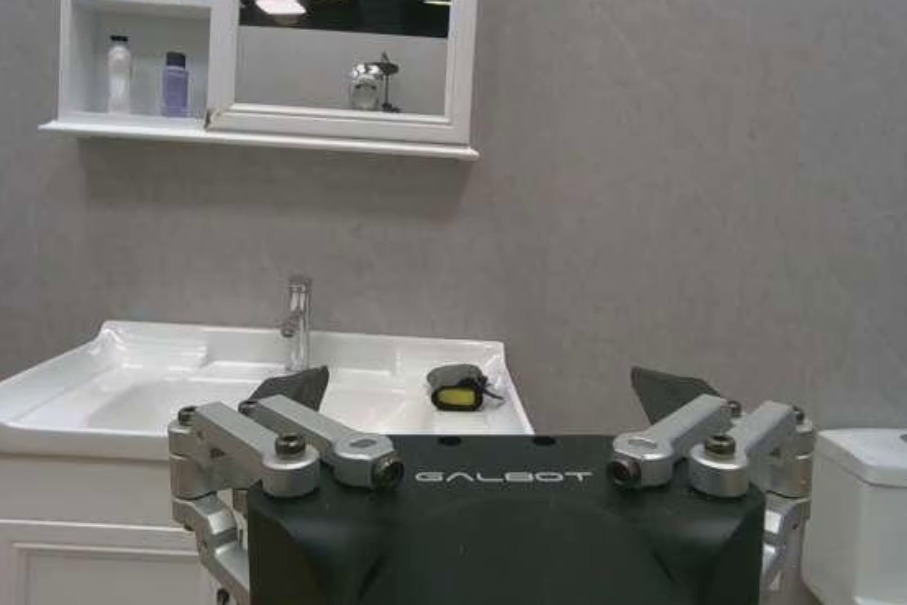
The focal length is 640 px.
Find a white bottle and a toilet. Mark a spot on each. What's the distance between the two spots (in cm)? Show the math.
White bottle: pixel (120, 63), depth ≈ 117.3 cm
Toilet: pixel (893, 540), depth ≈ 116.8 cm
Gap across the image ≈ 168.1 cm
Depth gap = 117.3 − 116.8 = 0.5 cm
Straight-line distance = √(gap across the image² + depth gap²) = √(168.1² + 0.5²) = 168.1 cm
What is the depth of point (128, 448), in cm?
82.7
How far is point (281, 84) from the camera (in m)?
1.176
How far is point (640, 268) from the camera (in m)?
1.305
